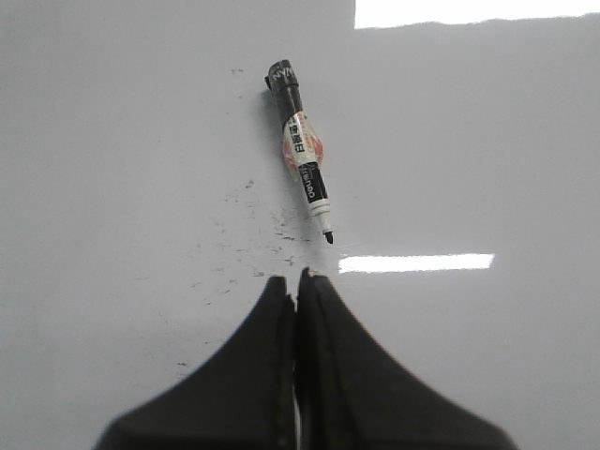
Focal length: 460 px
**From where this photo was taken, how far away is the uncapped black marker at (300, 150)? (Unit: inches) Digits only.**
12.8

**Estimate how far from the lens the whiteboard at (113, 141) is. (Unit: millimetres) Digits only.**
356

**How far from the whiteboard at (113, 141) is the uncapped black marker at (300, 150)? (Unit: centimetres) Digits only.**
14.8

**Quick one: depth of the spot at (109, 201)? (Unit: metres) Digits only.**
0.348

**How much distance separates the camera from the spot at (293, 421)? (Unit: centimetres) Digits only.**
7.5

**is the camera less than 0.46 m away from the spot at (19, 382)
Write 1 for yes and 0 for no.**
1

